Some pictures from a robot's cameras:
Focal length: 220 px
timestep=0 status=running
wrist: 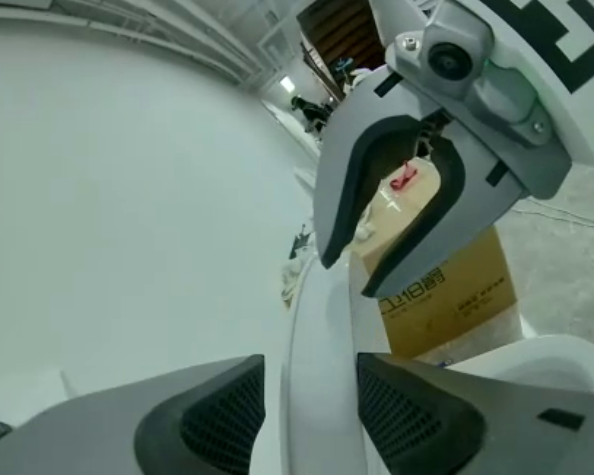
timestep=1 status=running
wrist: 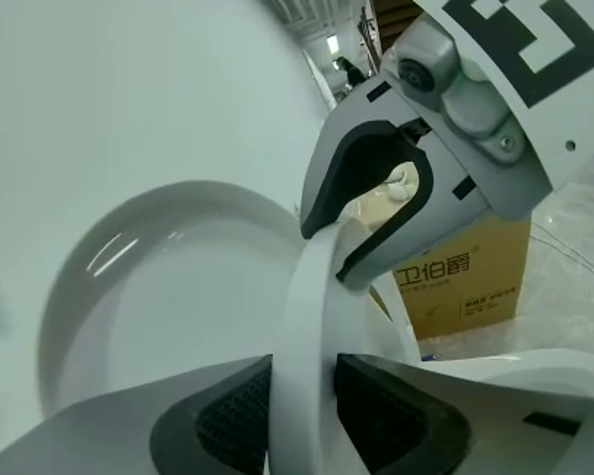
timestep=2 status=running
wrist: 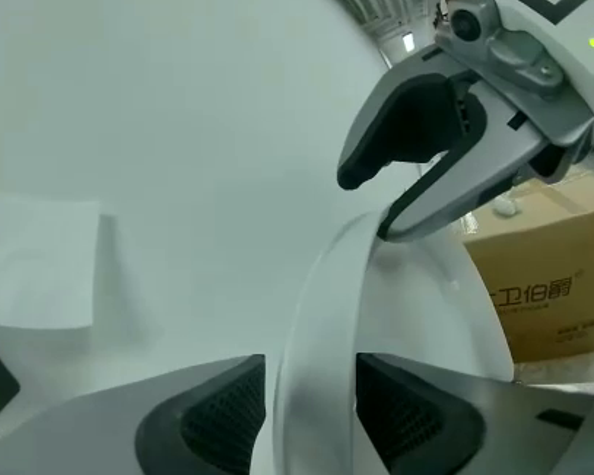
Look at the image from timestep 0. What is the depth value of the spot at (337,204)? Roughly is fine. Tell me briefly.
117 mm or so.
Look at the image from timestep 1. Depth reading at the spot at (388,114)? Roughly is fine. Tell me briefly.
That's 105 mm.
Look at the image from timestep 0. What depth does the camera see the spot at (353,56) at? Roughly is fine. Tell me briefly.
It's 3486 mm away.
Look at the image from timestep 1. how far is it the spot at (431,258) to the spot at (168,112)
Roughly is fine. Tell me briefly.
roughly 812 mm
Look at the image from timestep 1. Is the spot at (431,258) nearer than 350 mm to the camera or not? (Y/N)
N
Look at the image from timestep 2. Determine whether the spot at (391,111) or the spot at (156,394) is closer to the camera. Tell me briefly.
Looks like the spot at (156,394).
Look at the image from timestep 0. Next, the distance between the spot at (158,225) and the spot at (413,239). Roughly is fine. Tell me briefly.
Straight line: 717 mm.
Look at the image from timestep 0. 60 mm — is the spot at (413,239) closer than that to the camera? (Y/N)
N
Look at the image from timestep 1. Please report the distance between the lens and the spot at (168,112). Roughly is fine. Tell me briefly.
Estimated at 403 mm.
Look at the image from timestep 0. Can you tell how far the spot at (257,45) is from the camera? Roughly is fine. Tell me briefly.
Somewhere near 2463 mm.
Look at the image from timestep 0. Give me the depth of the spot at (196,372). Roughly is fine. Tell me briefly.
About 70 mm.
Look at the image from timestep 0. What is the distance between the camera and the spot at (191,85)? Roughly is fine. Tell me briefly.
It's roughly 1601 mm from the lens.
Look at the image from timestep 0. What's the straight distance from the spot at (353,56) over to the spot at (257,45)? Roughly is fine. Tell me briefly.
About 2095 mm, straight-line.
